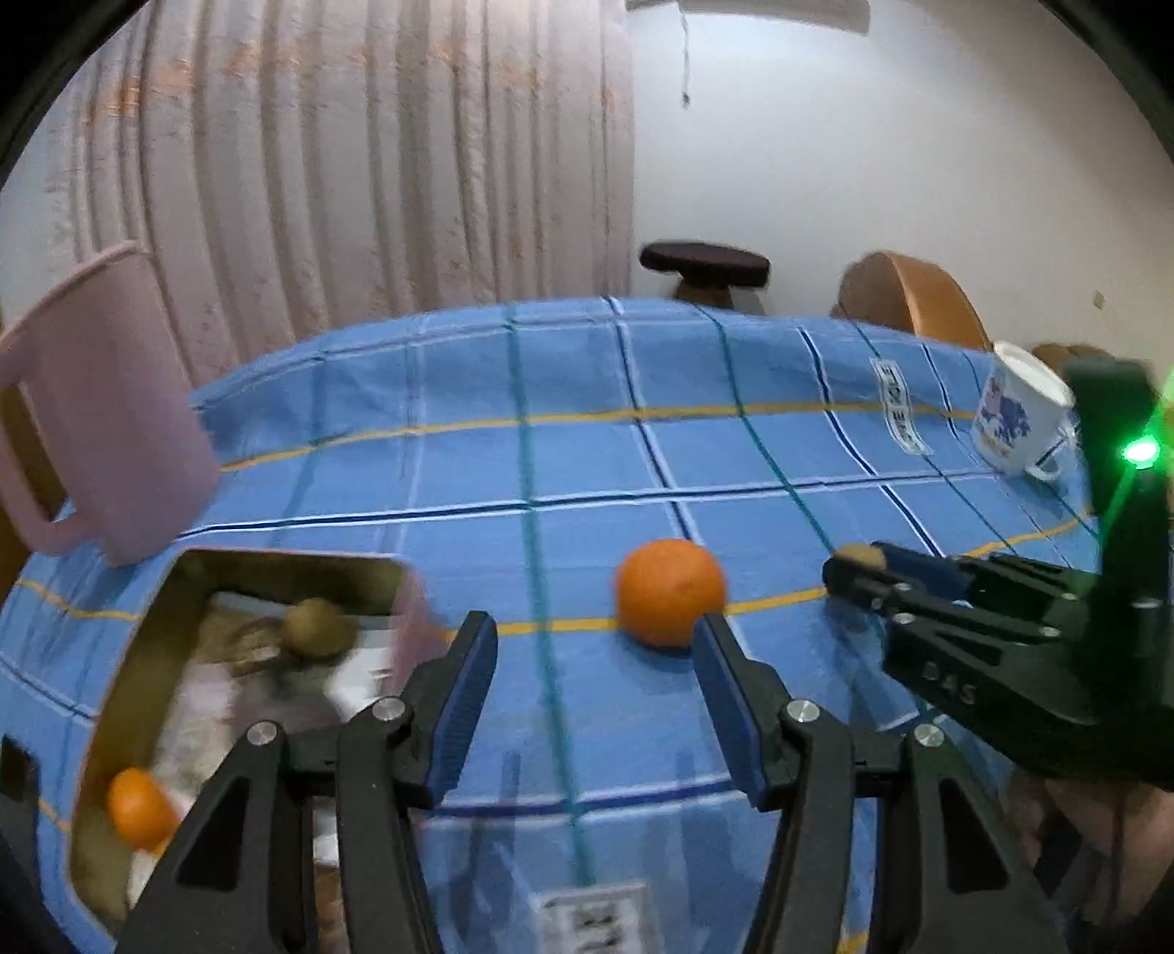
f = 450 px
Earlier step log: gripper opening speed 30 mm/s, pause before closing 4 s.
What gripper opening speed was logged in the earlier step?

30 mm/s

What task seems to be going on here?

Sorting or picking up fruit with grippers

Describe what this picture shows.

Two dark grippers work over a blue checked cloth holding an orange, an open box of mixed items, a pink pitcher and a white mug, with a curtain and a pale wall behind.

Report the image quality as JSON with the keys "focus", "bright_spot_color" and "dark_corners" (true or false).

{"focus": "somewhat blurry", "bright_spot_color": "green", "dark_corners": true}

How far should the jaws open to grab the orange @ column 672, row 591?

4.4 cm

